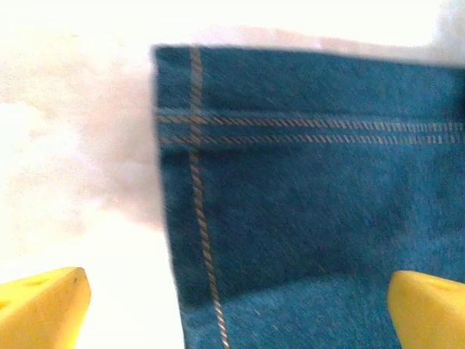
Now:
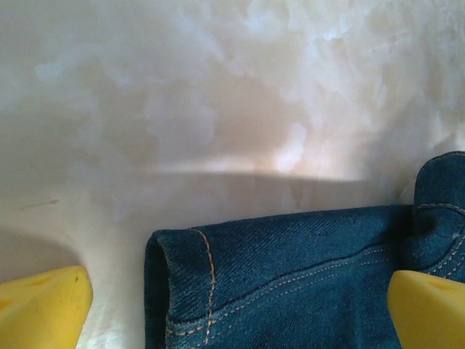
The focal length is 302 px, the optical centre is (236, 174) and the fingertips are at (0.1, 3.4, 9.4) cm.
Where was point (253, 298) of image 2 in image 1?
[254, 119]
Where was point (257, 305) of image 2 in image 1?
[264, 132]
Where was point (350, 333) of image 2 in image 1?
[406, 208]
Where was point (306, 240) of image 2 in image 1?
[323, 74]
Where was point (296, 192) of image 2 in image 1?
[328, 47]
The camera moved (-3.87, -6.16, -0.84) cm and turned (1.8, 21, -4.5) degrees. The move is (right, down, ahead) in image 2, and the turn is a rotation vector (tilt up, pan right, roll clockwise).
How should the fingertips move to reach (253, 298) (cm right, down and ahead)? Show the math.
Same point in image 1: (254, 119)
Lens distortion: small
Without the rotation = (254, 119) rotated by (-1.8, -21, 4.5) degrees = (145, 124)
Parallax in y = 124 - 298 = -174 px
Pixels from centre = 124 - 174 = -50 px
Depth = (focal length * move down - pixels from centre * move ahead) / parallax = (302 * (-6.16) - (-50) * (-0.84)) / (-174) = (-1860.32 - 42) / (-174) = -1902.32 / (-174) = 10.9 cm
Right of the camera = (x - centre x) * depth / focal length = (253 - 236) * 10.9 / 302 = 0.6 cm
Down from the camera = (y - centre y) * depth / focal length = (298 - 174) * 10.9 / 302 = 4.5 cm
Offset = (right, down, depth) - fingertips = (0.6, 4.5, 10.9) - (0.1, 3.4, 9.4) = (0.5, 1.1, 1.5) cm
If I closed now, would that point be between the fingertips? maybe
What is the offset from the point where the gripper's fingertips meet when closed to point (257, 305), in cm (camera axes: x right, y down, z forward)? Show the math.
Same point in image 1: (264, 132)
Lens distortion: small
Without the rotation = (264, 132) rotated by (-1.8, -21, 4.5) degrees = (154, 138)
Parallax in y = 138 - 305 = -167 px
Pixels from centre = 138 - 174 = -36 px
Depth = (focal length * move down - pixels from centre * move ahead) / parallax = (302 * (-6.16) - (-36) * (-0.84)) / (-167) = (-1860.32 - 30.24) / (-167) = -1890.56 / (-167) = 11.3 cm
Right of the camera = (x - centre x) * depth / focal length = (257 - 236) * 11.3 / 302 = 0.8 cm
Down from the camera = (y - centre y) * depth / focal length = (305 - 174) * 11.3 / 302 = 4.9 cm
Offset = (right, down, depth) - fingertips = (0.8, 4.9, 11.3) - (0.1, 3.4, 9.4) = (0.7, 1.5, 1.9) cm
If I closed now, would that point be between the fingertips? no
